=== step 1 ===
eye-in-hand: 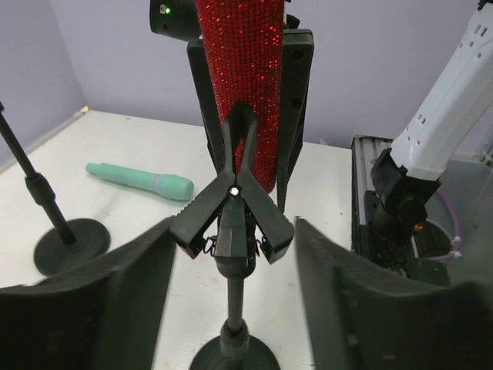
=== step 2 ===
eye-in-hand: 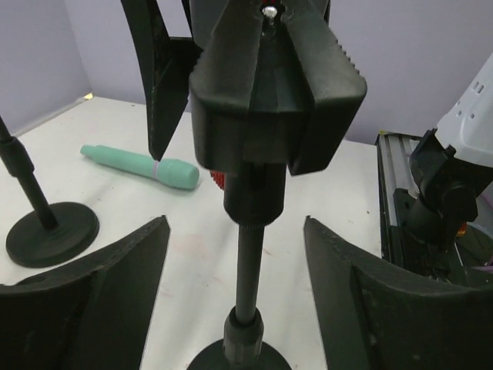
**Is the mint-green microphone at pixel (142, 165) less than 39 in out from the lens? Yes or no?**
yes

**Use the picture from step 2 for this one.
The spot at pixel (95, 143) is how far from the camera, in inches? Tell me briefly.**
It's about 23.5 in away.

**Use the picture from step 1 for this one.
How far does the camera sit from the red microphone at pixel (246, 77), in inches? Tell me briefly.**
The depth is 5.9 in.

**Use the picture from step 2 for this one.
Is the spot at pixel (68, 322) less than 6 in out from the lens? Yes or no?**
yes

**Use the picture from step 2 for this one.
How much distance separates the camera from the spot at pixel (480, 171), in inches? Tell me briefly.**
12.7 in, roughly.

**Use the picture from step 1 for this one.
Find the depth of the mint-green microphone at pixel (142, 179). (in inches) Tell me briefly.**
The camera is 22.2 in from the mint-green microphone at pixel (142, 179).

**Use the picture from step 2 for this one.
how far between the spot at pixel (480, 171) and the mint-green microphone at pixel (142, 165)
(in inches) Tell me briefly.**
18.1 in or so.

